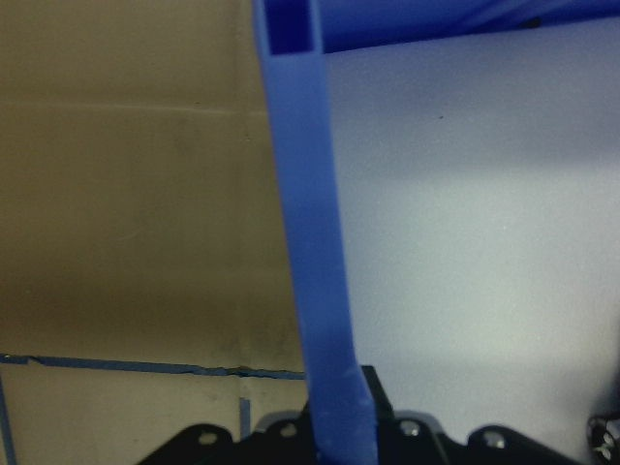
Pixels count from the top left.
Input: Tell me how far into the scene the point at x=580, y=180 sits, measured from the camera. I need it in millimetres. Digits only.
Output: 202
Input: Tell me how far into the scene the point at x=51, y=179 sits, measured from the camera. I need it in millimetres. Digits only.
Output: 373
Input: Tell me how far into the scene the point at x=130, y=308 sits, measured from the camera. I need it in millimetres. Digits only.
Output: 402
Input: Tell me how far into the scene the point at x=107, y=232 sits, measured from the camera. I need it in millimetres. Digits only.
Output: 384
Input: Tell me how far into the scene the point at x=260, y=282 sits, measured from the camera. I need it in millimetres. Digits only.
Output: 392
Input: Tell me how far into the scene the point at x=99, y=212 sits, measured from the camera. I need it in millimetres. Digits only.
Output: 380
